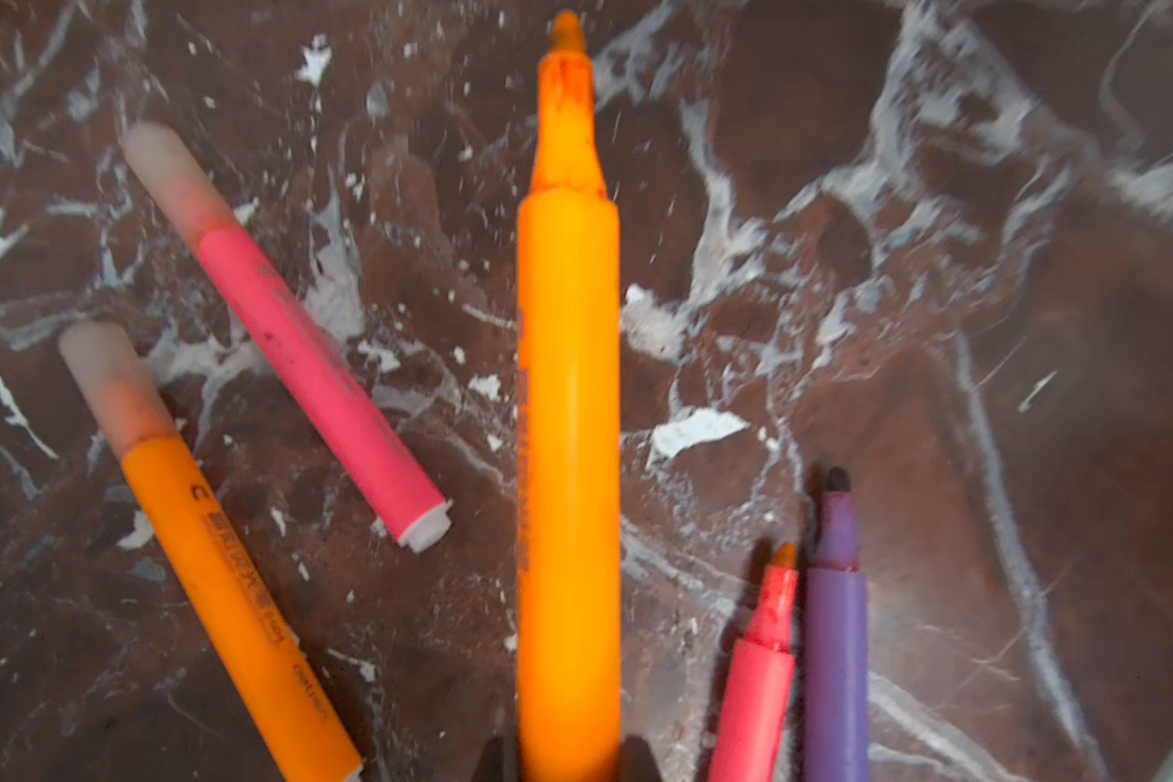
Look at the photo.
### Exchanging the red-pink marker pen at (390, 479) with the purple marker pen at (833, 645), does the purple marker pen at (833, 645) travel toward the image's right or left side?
left

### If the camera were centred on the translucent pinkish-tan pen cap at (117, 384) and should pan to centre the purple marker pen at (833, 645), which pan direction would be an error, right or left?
left

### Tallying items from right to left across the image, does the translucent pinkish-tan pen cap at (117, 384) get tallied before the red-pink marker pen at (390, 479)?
no

